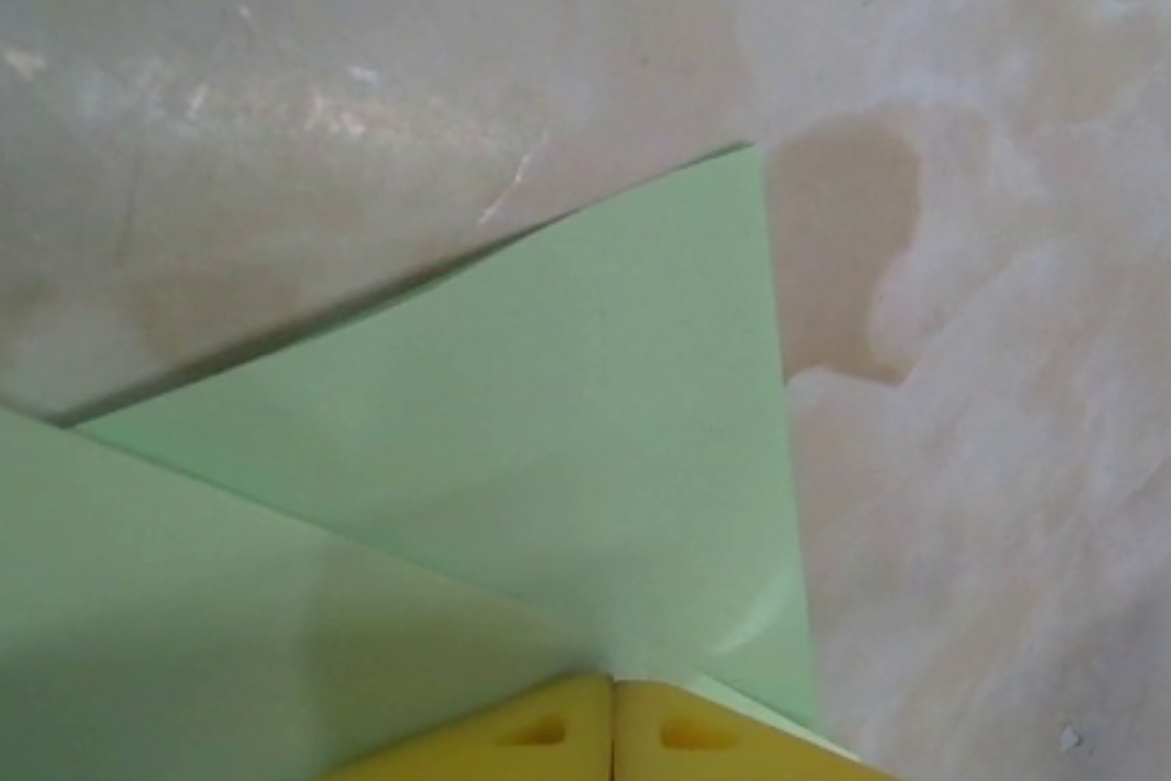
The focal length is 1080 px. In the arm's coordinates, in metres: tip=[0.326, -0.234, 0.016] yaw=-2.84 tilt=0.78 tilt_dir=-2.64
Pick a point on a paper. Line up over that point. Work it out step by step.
Paper: at (552, 427)
Where the gripper would land: (597, 723)
Offset right in the picture ≈ -0.005 m
Offset up in the picture ≈ 0.030 m
Picture right, in the arm's axes = (cos(yaw), sin(yaw)) = (cos(-2.84), sin(-2.84)) = (-0.955, -0.297)
Picture up, in the arm's axes = (-sin(yaw), cos(yaw)) = (0.297, -0.955)
Move = offset right × picture right + offset up × picture up = -0.005 × (-0.955, -0.297) + 0.030 × (0.297, -0.955) = (0.014, -0.027) m
Target = tip + move = (0.326, -0.234) + (0.014, -0.027) = (0.340, -0.261) m
Distance to move = √(0.014² + (-0.027)²) = 0.030 m
Lined up before moving (within 0.02 m)? 0.030 ≥ 0.02, so no
